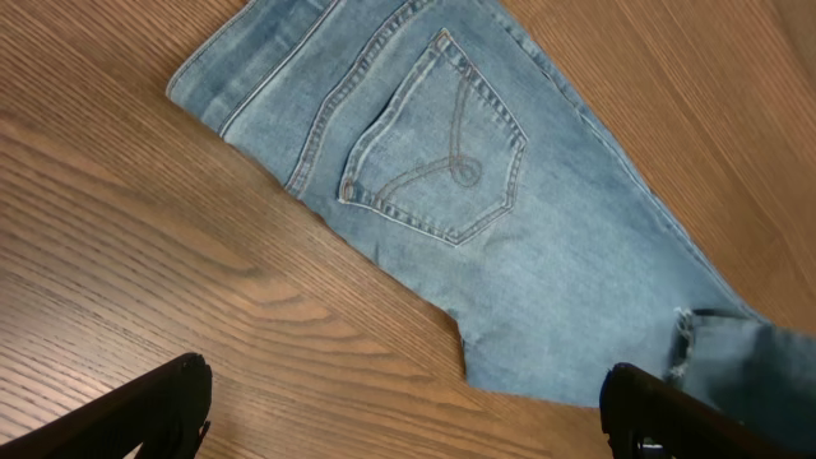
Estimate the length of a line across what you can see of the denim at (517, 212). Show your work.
Real size ~ 22.6 cm
Opposite edges: (432, 302), (601, 125)
Size in pixels = sqrt((601 - 432)**2 + (302 - 125)**2) = 245 px
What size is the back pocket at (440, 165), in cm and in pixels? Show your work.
Real size ~ 13.5 cm
Opposite edges: (399, 222), (495, 92)
Size in pixels = sqrt((495 - 399)**2 + (222 - 92)**2) = 162 px
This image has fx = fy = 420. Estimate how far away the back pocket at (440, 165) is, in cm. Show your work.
Distance from the camera = focal length * real size / size in pixels = 420 * 13.5 / 162 = 35.0 cm
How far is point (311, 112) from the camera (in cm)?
29.5
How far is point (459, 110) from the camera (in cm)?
33.6
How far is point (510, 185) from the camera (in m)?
0.36
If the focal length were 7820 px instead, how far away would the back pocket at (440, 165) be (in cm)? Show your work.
Distance from the camera = focal length * real size / size in pixels = 7820 * 13.5 / 162 = 651.7 cm
